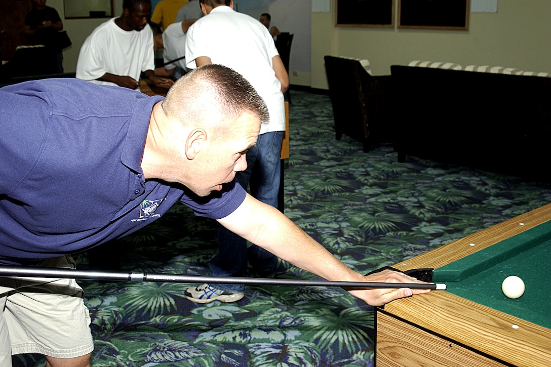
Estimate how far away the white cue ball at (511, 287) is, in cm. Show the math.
Endpoints: (501, 287), (525, 287)
Physical span ≈ 6.4 cm
Span in pixels = 525 - 501 = 24 px
Focal length ≈ 580 px
Distance = focal length * physical span / span in pixels = 580 * 6.4 / 24 = 154.7 cm
